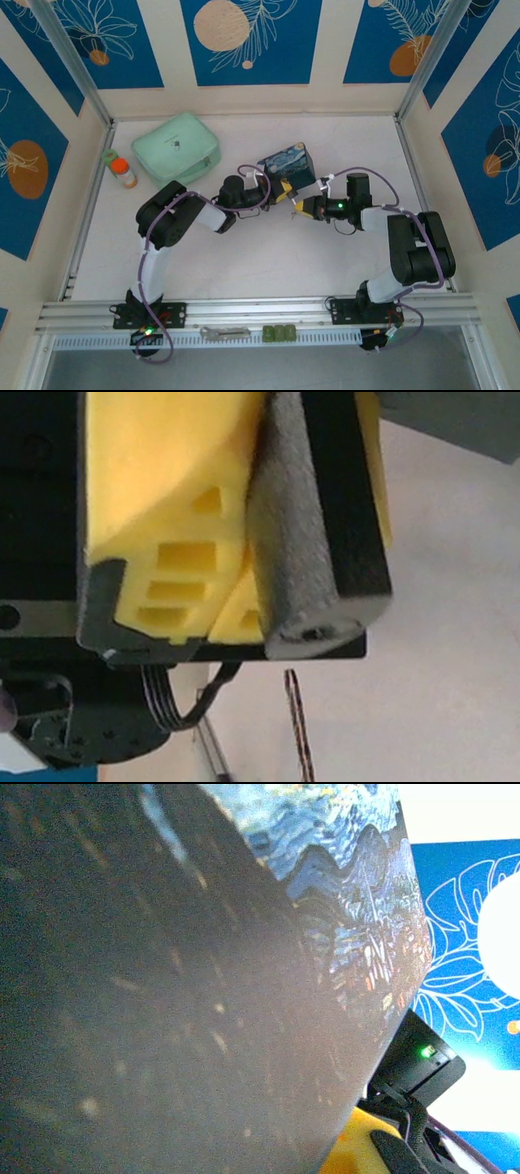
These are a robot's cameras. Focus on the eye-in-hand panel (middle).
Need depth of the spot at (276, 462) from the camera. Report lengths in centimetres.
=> It's roughly 8.6cm from the lens.
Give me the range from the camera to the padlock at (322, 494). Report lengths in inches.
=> Close to 2.9in.
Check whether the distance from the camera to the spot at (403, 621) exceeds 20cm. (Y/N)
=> Y
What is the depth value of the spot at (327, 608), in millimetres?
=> The depth is 74mm.
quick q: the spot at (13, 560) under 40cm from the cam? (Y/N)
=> Y
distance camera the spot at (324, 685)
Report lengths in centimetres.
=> The spot at (324, 685) sits about 38.0cm away.
